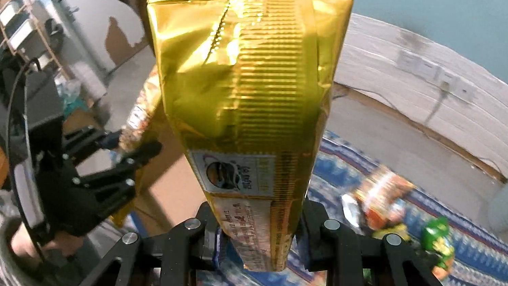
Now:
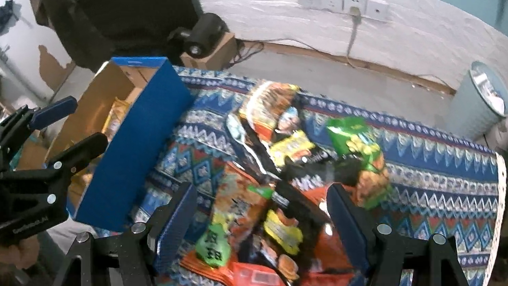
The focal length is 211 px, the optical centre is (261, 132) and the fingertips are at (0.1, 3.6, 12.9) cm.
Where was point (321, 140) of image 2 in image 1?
[411, 231]
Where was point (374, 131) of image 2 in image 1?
[450, 230]
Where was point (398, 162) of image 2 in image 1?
[456, 258]
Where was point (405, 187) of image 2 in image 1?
[454, 278]
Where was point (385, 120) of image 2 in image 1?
[460, 221]
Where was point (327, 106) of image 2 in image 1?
[424, 201]
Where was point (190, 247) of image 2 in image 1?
out of view
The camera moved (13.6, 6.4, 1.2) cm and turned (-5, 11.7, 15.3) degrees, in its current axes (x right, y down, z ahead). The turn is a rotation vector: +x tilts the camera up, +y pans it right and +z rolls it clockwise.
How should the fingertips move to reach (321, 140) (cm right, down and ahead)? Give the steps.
Same point in image 1: (411, 231)
Lens distortion: too large to triangulate
Depth ≈ 31.4 cm
Right of the camera ≈ 9.1 cm
Down from the camera ≈ 1.3 cm
From the fingertips = (right, down, depth) − fingertips = (9.1, 1.3, 31.4) − (0.1, 3.6, 12.9) = (9.0, -2.3, 18.5) cm
Would closing now pinch that exact spot? no
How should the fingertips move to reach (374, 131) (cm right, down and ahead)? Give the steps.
Same point in image 1: (450, 230)
Lens distortion: too large to triangulate
Depth ≈ 29.0 cm
Right of the camera ≈ 17.3 cm
Down from the camera ≈ -0.2 cm
From the fingertips = (right, down, depth) − fingertips = (17.3, -0.2, 29.0) − (0.1, 3.6, 12.9) = (17.2, -3.8, 16.1) cm
Would closing now pinch that exact spot? no
